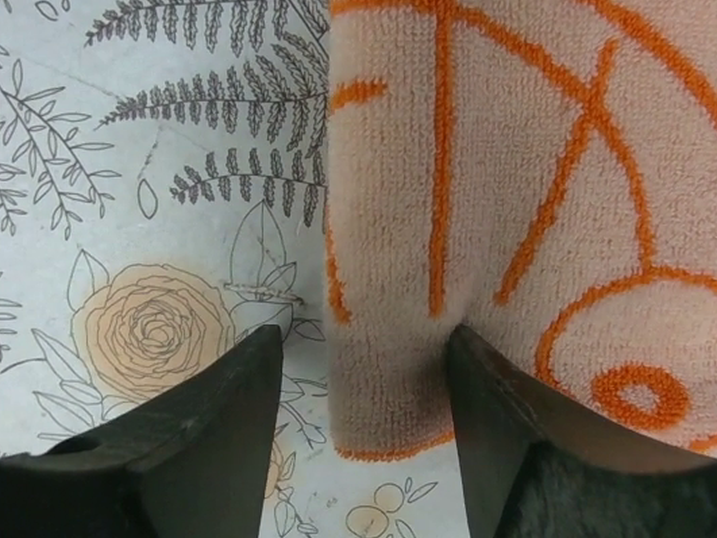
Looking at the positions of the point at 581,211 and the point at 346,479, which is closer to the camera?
the point at 581,211

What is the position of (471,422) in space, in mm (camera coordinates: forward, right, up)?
(113, 22, -30)

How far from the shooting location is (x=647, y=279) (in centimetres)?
14.8

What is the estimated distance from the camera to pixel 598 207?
0.471 feet

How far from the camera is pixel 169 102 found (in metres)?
0.137

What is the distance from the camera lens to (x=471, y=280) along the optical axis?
145 millimetres

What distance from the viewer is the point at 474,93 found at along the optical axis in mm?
135

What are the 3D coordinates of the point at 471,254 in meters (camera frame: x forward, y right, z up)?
(0.144, 0.028, 0.003)

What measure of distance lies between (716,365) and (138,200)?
0.155 metres

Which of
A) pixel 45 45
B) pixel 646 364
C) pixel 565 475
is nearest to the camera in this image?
pixel 565 475

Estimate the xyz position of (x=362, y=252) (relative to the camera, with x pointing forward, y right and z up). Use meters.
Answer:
(0.139, 0.001, 0.004)

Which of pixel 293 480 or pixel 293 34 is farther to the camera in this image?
pixel 293 480

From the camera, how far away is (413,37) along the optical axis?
0.424ft

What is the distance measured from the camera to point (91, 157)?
139mm

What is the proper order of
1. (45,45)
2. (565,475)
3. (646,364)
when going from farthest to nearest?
(646,364), (45,45), (565,475)

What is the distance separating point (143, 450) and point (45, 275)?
92 mm

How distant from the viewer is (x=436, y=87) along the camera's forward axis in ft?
0.435

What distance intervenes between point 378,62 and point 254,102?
0.031 meters

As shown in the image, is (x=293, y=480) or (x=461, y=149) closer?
(x=461, y=149)

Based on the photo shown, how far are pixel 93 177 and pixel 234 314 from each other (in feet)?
0.155

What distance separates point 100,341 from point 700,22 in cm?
16.5

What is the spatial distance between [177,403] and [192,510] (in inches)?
0.83

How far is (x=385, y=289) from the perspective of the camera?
0.142 metres
